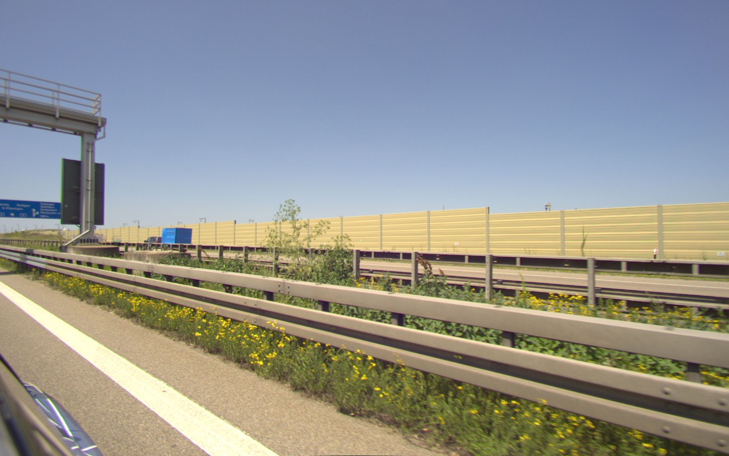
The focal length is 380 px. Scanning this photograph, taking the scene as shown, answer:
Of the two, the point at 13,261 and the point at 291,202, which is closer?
the point at 291,202

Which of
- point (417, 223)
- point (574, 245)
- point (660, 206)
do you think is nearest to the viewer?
point (660, 206)

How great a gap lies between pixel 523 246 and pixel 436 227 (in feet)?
22.6

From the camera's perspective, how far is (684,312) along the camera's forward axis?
408cm

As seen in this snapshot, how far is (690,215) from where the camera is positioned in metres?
20.5

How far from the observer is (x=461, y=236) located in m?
29.2

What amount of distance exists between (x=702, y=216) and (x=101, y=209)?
30.0 metres

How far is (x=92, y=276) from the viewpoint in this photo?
869 centimetres

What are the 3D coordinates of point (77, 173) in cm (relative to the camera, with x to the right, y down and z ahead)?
(-1218, -226, 1641)

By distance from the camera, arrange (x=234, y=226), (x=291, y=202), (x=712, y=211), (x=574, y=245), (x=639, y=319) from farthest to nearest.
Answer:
(x=234, y=226), (x=574, y=245), (x=712, y=211), (x=291, y=202), (x=639, y=319)

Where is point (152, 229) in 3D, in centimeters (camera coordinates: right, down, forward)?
(-3784, 53, 6943)

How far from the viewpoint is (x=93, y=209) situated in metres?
16.4

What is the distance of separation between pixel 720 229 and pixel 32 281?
30.3 metres

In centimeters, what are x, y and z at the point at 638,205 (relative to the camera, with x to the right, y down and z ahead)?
(1629, -118, 2207)

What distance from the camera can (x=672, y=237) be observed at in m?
20.9

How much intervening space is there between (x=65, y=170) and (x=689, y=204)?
101ft

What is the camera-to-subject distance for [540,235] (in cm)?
2546

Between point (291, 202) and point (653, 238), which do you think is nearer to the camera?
point (291, 202)

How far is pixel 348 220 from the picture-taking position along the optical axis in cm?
3717

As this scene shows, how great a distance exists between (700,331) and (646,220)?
24.6 meters

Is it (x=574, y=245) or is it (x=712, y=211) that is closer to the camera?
(x=712, y=211)

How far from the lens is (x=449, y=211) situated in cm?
2989

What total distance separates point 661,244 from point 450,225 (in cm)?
1308
